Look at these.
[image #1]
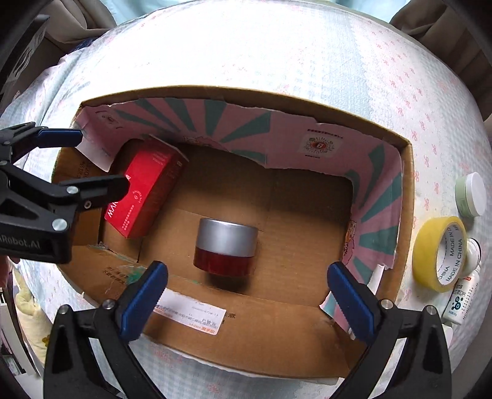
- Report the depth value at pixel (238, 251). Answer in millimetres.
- 143 mm
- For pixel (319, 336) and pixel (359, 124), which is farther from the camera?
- Pixel (319, 336)
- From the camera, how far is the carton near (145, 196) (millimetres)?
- 161 mm
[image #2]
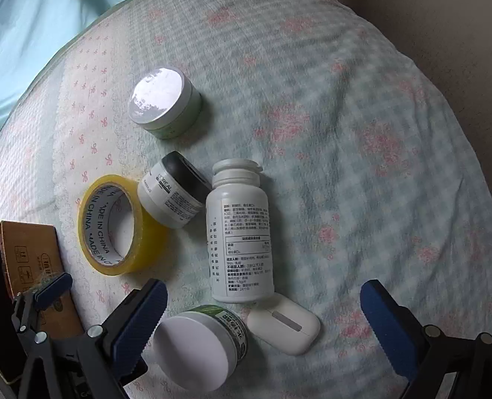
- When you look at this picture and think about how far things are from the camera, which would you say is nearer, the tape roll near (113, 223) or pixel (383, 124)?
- Pixel (383, 124)
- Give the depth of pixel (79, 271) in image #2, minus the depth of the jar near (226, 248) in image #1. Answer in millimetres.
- 90 mm
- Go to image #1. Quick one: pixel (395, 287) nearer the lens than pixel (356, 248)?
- Yes
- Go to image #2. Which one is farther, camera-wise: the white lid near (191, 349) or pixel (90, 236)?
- Pixel (90, 236)
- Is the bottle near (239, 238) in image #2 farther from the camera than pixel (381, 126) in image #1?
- Yes
